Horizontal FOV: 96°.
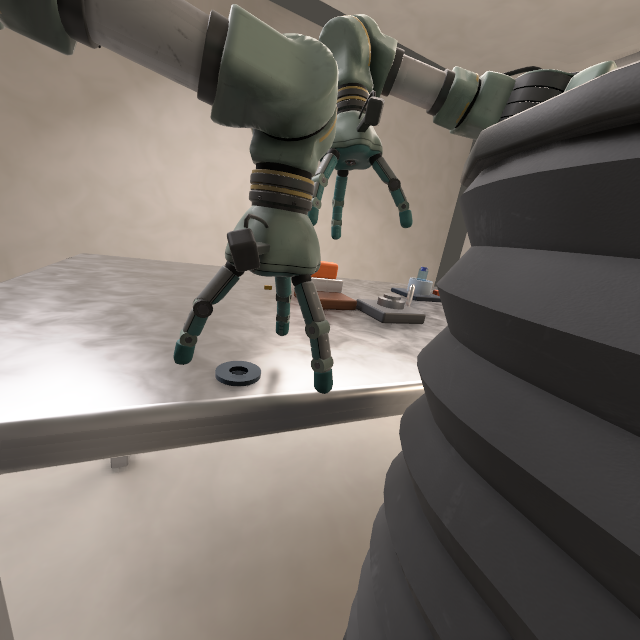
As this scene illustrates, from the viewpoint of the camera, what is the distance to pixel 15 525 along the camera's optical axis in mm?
914

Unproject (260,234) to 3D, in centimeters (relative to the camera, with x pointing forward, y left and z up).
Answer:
(24.7, 5.1, 7.3)

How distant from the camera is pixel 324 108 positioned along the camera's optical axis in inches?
8.92

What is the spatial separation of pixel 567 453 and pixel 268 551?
1164 millimetres

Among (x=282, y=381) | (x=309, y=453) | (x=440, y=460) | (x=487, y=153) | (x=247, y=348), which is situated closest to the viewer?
(x=487, y=153)

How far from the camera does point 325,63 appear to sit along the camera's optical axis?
0.225 m

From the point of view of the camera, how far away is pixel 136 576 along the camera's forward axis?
0.836m

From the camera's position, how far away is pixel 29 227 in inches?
107.60

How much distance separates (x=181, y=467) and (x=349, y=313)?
105.2cm

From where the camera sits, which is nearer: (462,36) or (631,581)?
(631,581)

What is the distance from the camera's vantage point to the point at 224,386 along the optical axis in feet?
1.020

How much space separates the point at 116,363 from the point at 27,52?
378.4 cm

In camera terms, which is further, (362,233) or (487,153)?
(362,233)

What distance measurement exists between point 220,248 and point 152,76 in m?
1.675

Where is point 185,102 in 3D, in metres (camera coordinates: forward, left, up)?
(2.897, 1.355, 2.191)

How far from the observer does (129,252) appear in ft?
10.198

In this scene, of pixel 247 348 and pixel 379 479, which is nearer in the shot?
pixel 247 348

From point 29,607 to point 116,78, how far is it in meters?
3.700

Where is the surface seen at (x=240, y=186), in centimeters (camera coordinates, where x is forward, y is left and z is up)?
(333.1, 92.1, 154.7)

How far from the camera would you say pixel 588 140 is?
7.8 cm

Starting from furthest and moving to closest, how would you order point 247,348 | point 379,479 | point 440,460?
point 379,479, point 247,348, point 440,460

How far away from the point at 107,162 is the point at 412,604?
3.796 metres

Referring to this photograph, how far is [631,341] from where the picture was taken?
0.068m
